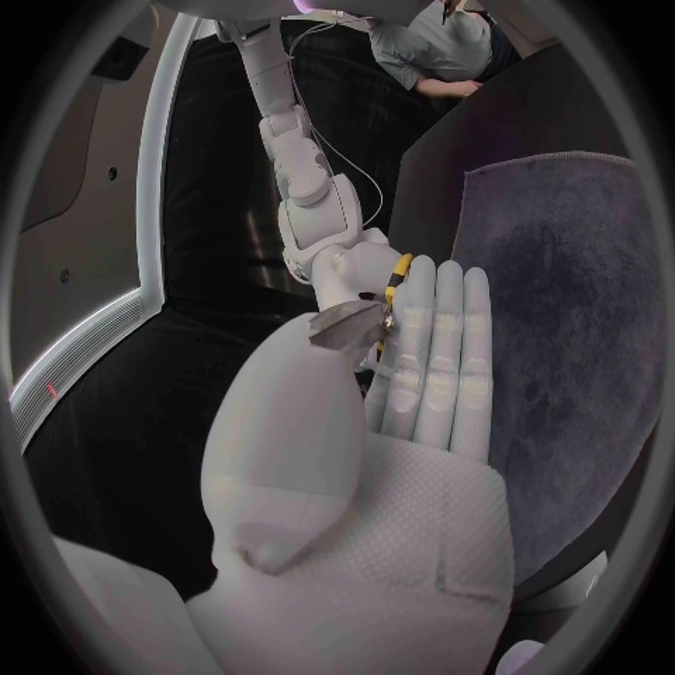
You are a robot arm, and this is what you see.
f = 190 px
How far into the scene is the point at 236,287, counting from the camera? ~50.8 inches
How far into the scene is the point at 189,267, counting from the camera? ~47.2 inches
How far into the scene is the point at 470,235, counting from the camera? ~9.2 inches
